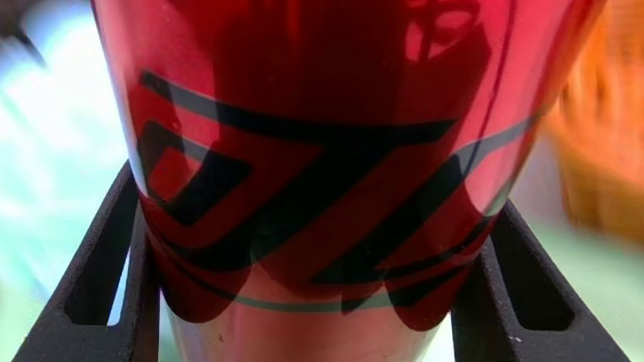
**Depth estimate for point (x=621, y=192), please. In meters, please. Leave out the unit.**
0.227

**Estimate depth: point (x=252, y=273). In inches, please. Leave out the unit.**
3.2

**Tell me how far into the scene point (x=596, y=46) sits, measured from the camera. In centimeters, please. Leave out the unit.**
33.2

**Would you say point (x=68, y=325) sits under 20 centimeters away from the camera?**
Yes

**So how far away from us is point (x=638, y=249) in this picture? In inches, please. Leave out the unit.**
10.1

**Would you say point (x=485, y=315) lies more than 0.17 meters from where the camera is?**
No

